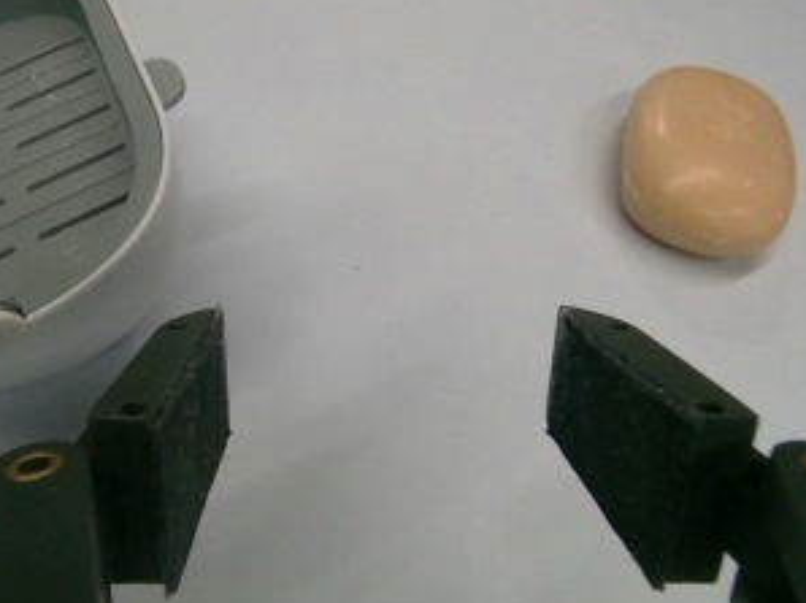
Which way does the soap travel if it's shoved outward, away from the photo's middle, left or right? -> right
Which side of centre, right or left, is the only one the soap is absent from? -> left
